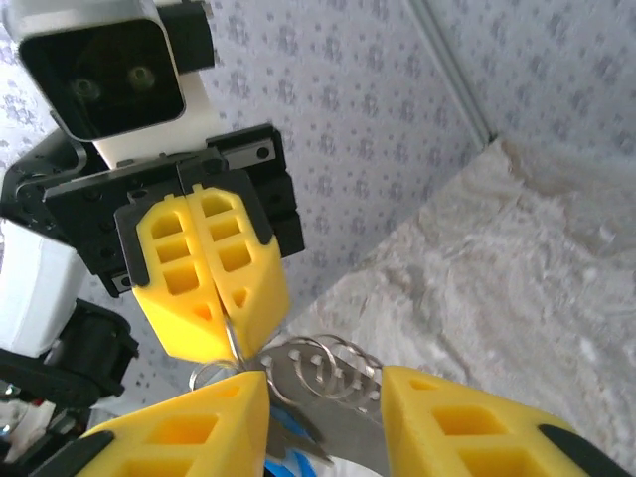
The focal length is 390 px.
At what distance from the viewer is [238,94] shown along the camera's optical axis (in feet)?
2.287

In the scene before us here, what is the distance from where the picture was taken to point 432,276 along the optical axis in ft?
2.275

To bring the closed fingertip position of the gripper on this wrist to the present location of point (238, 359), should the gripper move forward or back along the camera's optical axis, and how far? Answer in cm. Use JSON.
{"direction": "forward", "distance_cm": 3.0}

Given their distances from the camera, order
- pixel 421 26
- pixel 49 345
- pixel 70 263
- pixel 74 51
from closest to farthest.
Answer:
pixel 74 51 → pixel 70 263 → pixel 49 345 → pixel 421 26

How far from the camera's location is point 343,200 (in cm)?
84.9

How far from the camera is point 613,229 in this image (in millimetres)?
543

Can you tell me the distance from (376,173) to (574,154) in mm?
368

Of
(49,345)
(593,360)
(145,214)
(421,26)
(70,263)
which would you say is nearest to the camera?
(145,214)

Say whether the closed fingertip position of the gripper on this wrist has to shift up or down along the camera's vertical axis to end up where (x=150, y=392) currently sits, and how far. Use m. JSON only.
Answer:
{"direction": "down", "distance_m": 0.159}

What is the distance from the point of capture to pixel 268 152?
0.612 feet

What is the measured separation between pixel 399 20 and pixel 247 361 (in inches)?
30.59

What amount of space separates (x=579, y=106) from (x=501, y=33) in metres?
0.173

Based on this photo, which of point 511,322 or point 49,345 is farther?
point 511,322

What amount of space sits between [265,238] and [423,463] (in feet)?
0.303

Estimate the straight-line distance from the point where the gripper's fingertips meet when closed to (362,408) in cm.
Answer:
4.7

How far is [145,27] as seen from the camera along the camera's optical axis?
0.393 ft

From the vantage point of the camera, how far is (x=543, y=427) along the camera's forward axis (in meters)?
0.062

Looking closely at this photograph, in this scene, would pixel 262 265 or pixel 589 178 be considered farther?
pixel 589 178

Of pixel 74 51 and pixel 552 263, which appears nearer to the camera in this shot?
pixel 74 51

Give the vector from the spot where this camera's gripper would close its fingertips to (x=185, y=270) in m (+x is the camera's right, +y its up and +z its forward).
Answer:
(-0.046, 0.025, 0.038)

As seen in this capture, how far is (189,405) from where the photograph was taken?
72 mm

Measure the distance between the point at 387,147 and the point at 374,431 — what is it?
2.481ft

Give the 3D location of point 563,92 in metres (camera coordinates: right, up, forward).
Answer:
(0.390, 0.233, 0.613)

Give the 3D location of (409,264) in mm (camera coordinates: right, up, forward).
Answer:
(174, -50, 748)

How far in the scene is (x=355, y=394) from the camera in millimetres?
133

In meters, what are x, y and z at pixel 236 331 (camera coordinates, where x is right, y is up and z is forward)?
(-0.026, -0.029, 0.121)

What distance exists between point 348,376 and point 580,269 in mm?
534
